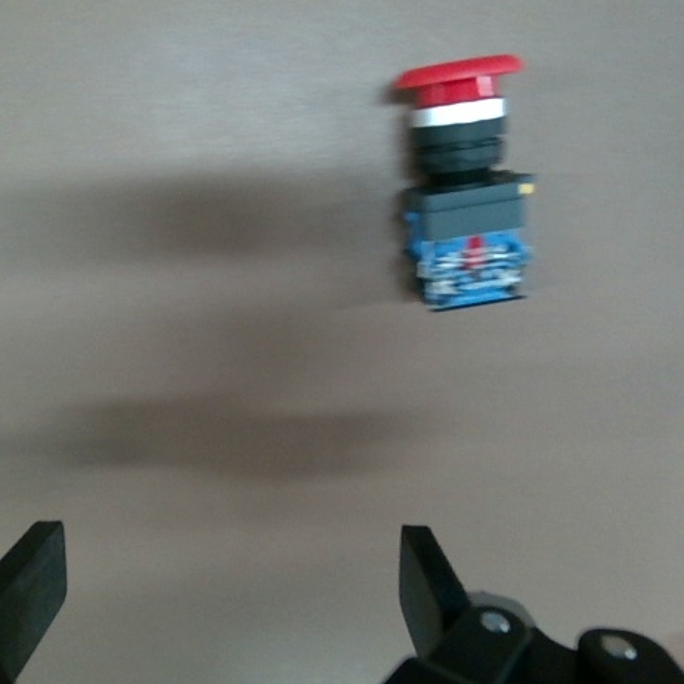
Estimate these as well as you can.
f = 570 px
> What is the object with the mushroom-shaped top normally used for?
stopping a machine in an emergency
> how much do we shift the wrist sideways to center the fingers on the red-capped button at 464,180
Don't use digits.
Three inches right.
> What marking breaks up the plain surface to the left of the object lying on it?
dark, blurry shadows
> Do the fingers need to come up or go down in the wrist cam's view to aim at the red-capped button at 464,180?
Up.
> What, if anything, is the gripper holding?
The gripper isn't holding anything.
